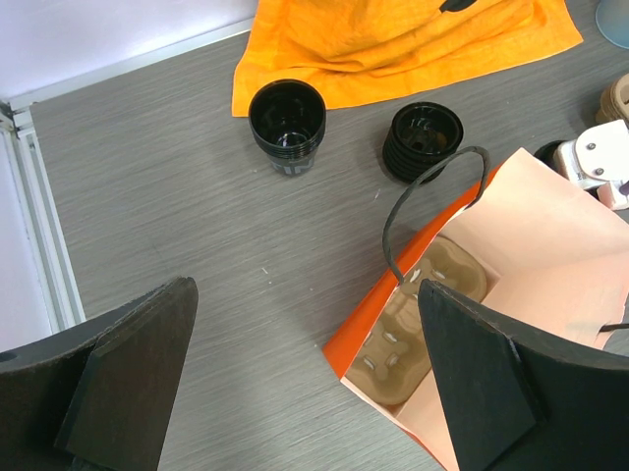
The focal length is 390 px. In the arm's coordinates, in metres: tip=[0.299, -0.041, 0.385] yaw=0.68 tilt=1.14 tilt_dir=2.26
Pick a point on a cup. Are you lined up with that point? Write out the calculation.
Cup: at (287, 110)
Spot straight below the gripper: (313, 324)
Error right in the image ≈ -0.032 m
Error up in the image ≈ 0.258 m
Image right, in the arm's axes = (cos(yaw), sin(yaw)) = (cos(0.68), sin(0.68)) = (0.778, 0.629)
Image up, in the arm's axes = (-sin(yaw), cos(yaw)) = (-0.629, 0.778)
Move = error right × image right + error up × image up = -0.032 × (0.778, 0.629) + 0.258 × (-0.629, 0.778) = (-0.187, 0.181) m
Goal = tip + move = (0.299, -0.041) + (-0.187, 0.181) = (0.112, 0.140) m
Length of the move = √((-0.187)² + 0.181²) = 0.260 m
Lined up (within 0.02 m)? 0.260 ≥ 0.02, so no
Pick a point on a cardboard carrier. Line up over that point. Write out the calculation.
Cardboard carrier: at (538, 252)
Spot straight below the gripper: (313, 324)
Error right in the image ≈ 0.210 m
Error up in the image ≈ 0.056 m
Image right, in the arm's axes = (cos(yaw), sin(yaw)) = (cos(0.68), sin(0.68)) = (0.778, 0.629)
Image up, in the arm's axes = (-sin(yaw), cos(yaw)) = (-0.629, 0.778)
Move = error right × image right + error up × image up = 0.210 × (0.778, 0.629) + 0.056 × (-0.629, 0.778) = (0.128, 0.176) m
Goal = tip + move = (0.299, -0.041) + (0.128, 0.176) = (0.427, 0.135) m
Length of the move = √(0.128² + 0.176²) = 0.218 m
Lined up to begin with (within 0.02 m)? 0.218 ≥ 0.02, so no
